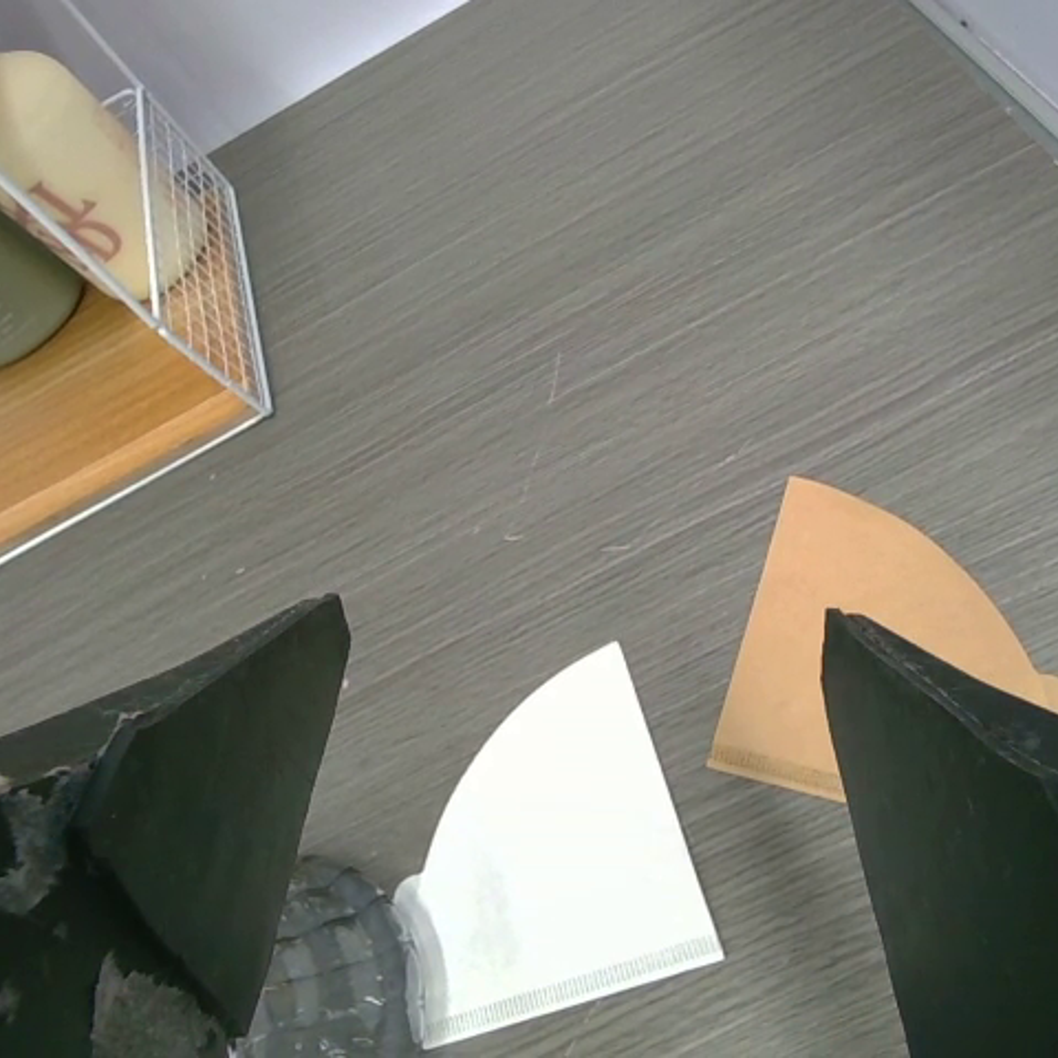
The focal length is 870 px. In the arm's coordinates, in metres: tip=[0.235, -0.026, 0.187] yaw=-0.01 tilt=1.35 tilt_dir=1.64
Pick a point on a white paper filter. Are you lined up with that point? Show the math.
White paper filter: pixel (554, 898)
Spot straight below the gripper: (761, 795)
Gap right in the image ≈ -0.076 m
Gap up in the image ≈ -0.032 m
Image right, in the arm's axes = (cos(yaw), sin(yaw)) = (cos(-0.01), sin(-0.01)) = (1.000, -0.010)
Image up, in the arm's axes = (-sin(yaw), cos(yaw)) = (0.010, 1.000)
Move = gap right * image right + gap up * image up = -0.076 * (1.000, -0.010) + (-0.032) * (0.010, 1.000) = (-0.076, -0.031) m
New position = tip + move = (0.235, -0.026) + (-0.076, -0.031) = (0.159, -0.057) m
Length of the move = sqrt((-0.076)^2 + (-0.031)^2) = 0.082 m
Lined up (within 0.02 m)? 0.082 >= 0.02, so no
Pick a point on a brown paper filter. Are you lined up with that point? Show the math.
Brown paper filter: pixel (843, 552)
Spot straight below the gripper: (761, 795)
Gap right in the image ≈ 0.038 m
Gap up in the image ≈ 0.086 m
Image right, in the arm's axes = (cos(yaw), sin(yaw)) = (cos(-0.01), sin(-0.01)) = (1.000, -0.010)
Image up, in the arm's axes = (-sin(yaw), cos(yaw)) = (0.010, 1.000)
Move = gap right * image right + gap up * image up = 0.038 * (1.000, -0.010) + 0.086 * (0.010, 1.000) = (0.039, 0.086) m
New position = tip + move = (0.235, -0.026) + (0.039, 0.086) = (0.274, 0.060) m
Length of the move = sqrt(0.039^2 + 0.086^2) = 0.094 m
Lined up (within 0.02 m)? 0.094 >= 0.02, so no
